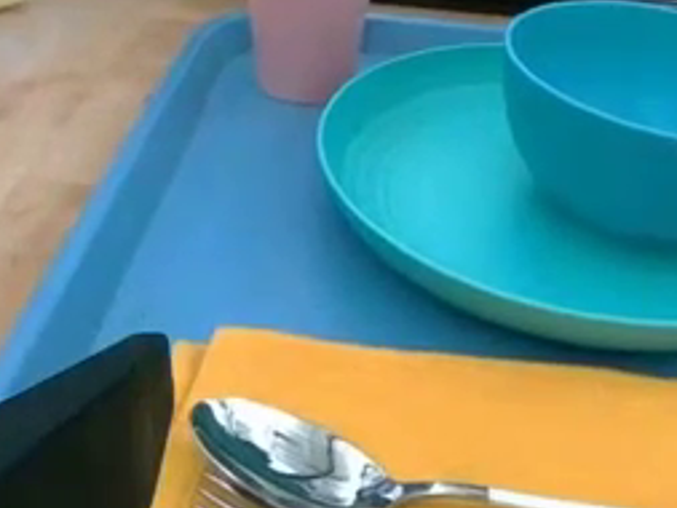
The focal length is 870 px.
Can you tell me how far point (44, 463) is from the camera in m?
0.079

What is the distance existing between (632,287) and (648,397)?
0.074m

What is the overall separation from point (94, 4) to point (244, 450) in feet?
1.494

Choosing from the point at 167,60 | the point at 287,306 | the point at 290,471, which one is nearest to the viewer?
the point at 290,471

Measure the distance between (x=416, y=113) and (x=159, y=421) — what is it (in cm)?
38.3

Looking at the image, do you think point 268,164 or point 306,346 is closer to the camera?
point 306,346

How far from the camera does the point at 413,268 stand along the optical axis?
13.42 inches

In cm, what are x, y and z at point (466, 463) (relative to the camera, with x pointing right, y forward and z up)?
(4.3, 28.8, -6.9)

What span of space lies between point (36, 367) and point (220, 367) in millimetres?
63

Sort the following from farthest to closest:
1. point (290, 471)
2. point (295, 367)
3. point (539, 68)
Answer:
1. point (539, 68)
2. point (295, 367)
3. point (290, 471)

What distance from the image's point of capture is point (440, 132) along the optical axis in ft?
1.531

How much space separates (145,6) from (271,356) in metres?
0.398

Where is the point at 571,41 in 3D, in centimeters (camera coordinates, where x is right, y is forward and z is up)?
(12.0, 43.5, 11.0)

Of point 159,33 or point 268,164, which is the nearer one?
point 268,164

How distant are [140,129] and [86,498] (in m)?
0.364

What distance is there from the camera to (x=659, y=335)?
0.310 m

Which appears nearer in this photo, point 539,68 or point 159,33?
point 539,68

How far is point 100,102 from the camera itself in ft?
1.656

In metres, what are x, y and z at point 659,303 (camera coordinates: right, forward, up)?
(0.138, 0.365, -0.021)

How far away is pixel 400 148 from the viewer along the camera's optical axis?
0.450 m

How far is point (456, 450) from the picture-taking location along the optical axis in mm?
292

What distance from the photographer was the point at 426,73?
488mm

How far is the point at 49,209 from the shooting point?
1.366 feet
